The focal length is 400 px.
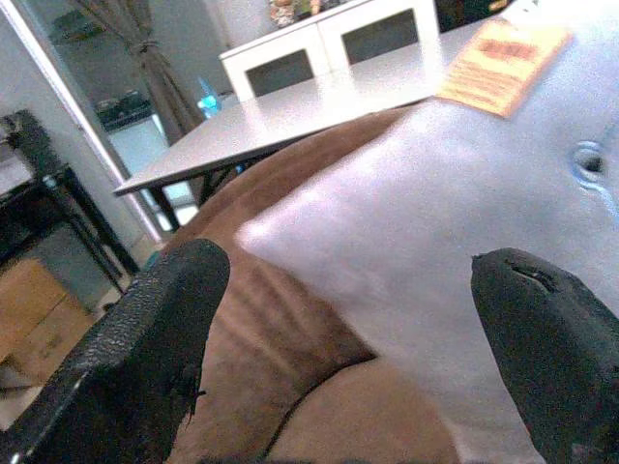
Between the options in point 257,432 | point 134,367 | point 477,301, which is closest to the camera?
point 134,367

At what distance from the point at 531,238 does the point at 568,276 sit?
13.1cm

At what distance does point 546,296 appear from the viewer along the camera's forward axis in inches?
2.90

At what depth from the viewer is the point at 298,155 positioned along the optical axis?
68.1 cm

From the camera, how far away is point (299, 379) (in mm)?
672

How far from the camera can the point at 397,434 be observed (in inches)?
21.63

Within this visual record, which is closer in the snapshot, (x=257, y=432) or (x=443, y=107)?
(x=443, y=107)

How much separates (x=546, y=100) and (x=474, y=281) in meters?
0.124

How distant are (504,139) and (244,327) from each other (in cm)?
50.6

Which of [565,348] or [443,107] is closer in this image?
[565,348]

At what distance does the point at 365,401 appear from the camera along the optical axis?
62.2cm

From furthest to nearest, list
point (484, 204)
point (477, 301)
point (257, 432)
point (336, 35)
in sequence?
point (336, 35), point (257, 432), point (484, 204), point (477, 301)

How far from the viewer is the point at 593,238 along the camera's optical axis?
0.188 metres

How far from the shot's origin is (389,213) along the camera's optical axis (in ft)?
0.693

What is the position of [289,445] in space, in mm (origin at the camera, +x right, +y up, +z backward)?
(-36, -332, -609)

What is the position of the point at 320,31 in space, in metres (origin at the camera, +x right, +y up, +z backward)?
(0.026, 0.660, -1.282)

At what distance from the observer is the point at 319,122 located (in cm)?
80.9

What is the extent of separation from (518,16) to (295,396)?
63.1cm

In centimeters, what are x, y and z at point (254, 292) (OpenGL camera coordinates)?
(-9.2, -9.6, -62.8)

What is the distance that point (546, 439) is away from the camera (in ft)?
0.234

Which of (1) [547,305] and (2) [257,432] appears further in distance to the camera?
(2) [257,432]

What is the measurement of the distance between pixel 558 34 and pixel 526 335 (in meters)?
0.169

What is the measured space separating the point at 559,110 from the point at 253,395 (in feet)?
1.861
